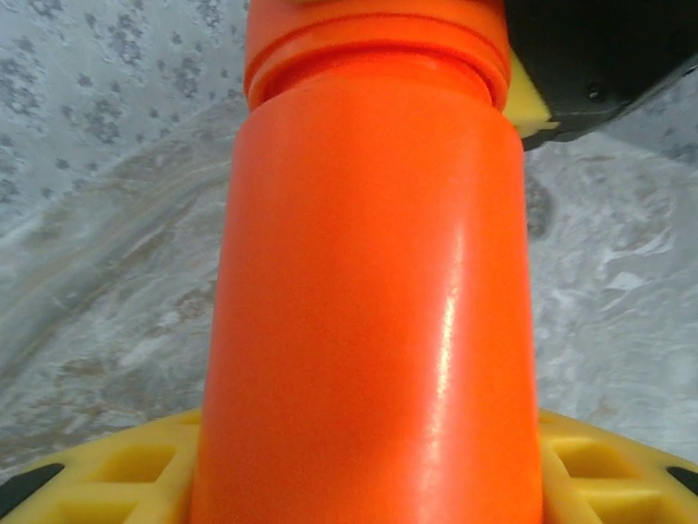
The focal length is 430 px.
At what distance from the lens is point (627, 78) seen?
0.349ft

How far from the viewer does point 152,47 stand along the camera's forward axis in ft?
1.506

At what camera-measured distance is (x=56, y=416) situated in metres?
0.294

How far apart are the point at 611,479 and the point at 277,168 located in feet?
0.208

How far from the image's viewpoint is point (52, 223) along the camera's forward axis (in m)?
0.405

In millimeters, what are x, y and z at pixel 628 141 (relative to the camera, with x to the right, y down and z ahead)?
(344, -152, 530)

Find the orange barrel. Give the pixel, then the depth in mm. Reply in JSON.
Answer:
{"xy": [370, 306], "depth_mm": 53}

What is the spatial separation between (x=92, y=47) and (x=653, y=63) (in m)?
0.475

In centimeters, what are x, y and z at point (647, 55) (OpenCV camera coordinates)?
(6.9, -4.9, 10.0)

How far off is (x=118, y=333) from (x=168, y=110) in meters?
0.298

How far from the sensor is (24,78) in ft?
1.224

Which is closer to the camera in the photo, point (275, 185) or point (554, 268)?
point (275, 185)

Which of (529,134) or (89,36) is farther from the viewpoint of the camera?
(89,36)

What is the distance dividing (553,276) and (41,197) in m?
0.507

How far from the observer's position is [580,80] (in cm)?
11.2

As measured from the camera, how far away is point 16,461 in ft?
0.906

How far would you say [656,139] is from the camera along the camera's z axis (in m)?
0.569

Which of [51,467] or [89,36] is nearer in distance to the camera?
[51,467]
